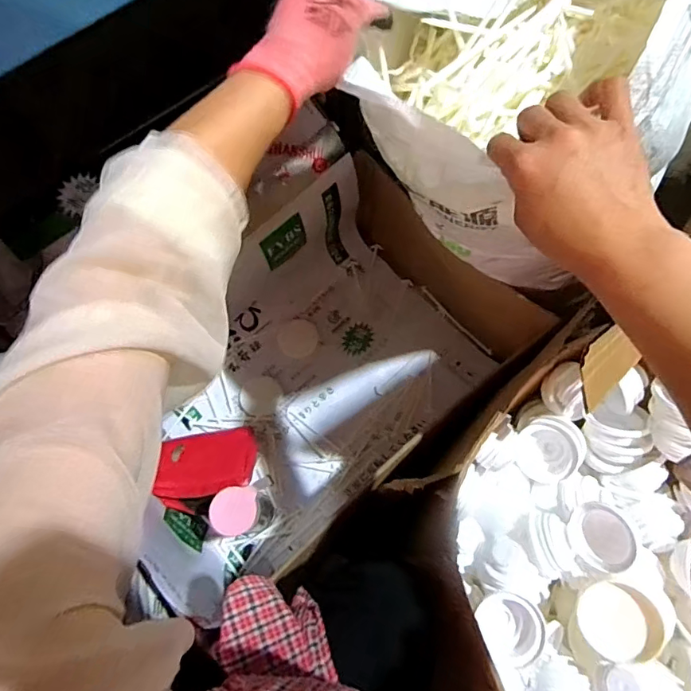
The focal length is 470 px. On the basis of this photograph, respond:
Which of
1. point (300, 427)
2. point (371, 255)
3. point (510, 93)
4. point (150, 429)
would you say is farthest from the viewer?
point (371, 255)

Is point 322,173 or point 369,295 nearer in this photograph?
point 322,173

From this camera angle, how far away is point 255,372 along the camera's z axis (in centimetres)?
92.7

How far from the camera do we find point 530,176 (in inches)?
10.89

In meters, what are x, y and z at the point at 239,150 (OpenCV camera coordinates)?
(-0.080, -0.146, 0.353)

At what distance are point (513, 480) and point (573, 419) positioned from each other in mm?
110

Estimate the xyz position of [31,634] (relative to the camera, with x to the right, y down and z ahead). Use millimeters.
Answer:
(-111, 102, 167)

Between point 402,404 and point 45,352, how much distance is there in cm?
72.3

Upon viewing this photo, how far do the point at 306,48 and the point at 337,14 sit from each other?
41mm

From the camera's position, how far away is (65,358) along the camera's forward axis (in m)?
0.248

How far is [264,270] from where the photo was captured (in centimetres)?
91.1

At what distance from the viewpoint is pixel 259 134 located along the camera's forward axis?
0.360 metres

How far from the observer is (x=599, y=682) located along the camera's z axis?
0.495 m

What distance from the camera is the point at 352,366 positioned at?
938mm

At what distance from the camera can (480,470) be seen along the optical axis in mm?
588

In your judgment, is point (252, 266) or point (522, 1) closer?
point (522, 1)

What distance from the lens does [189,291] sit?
32.0 centimetres

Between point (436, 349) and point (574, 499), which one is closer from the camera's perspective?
point (574, 499)

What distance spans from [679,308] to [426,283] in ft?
2.477

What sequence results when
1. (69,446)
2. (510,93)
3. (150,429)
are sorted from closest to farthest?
(69,446) → (150,429) → (510,93)

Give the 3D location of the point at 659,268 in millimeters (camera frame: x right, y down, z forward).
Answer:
(165, -40, 248)

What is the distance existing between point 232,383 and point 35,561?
2.398ft

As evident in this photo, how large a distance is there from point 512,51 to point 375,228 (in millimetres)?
542
